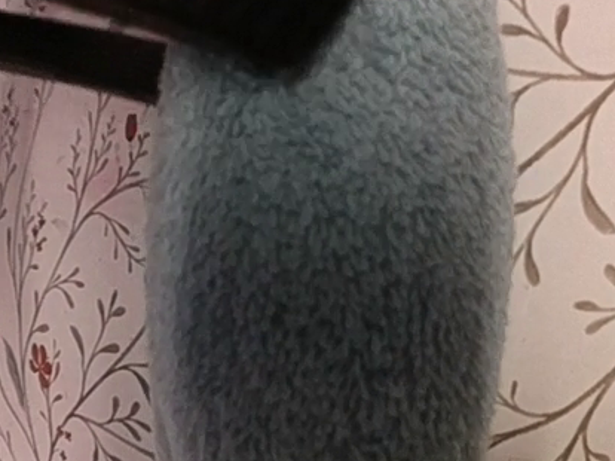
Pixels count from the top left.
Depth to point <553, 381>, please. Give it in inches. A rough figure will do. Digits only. 4
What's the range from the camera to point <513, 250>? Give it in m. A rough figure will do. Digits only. 0.09
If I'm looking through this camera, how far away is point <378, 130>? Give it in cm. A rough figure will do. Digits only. 6
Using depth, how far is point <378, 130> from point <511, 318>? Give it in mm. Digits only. 58
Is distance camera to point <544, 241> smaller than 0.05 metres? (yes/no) no
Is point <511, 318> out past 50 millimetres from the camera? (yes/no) yes
